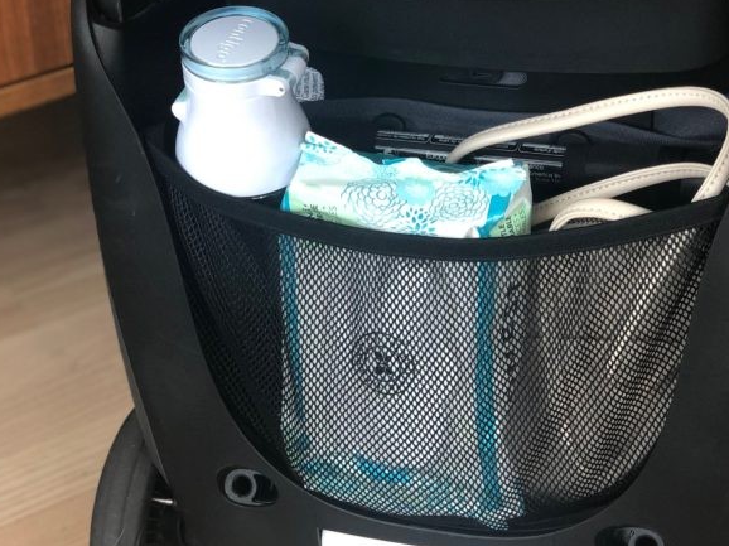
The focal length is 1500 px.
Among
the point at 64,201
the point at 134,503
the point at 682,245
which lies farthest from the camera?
the point at 64,201

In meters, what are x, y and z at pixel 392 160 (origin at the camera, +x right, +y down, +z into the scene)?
(0.01, -0.06, 0.76)

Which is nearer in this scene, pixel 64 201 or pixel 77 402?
pixel 77 402

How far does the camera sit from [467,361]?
2.50ft

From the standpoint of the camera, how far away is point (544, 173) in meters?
0.79

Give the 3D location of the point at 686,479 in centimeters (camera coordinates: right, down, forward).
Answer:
(17, 11, 77)

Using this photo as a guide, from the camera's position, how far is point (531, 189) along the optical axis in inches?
30.5

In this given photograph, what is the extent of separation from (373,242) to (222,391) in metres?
0.17

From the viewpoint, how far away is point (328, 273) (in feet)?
2.47

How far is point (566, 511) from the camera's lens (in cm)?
81

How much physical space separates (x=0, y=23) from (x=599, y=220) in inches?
23.4

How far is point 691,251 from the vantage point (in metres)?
0.72

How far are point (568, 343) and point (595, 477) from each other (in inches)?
3.7

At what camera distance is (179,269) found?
31.2 inches

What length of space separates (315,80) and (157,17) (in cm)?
9

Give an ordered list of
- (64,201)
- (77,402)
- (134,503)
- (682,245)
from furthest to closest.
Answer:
(64,201) → (77,402) → (134,503) → (682,245)

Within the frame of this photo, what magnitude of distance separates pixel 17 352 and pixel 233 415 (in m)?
0.45

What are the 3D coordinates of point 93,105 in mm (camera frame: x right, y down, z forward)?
(-139, -86, 769)

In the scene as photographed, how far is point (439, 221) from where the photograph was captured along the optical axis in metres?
0.72

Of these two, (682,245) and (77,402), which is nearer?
(682,245)

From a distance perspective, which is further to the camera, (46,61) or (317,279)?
(46,61)

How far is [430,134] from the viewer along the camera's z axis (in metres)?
0.82

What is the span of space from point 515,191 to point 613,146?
0.09 meters
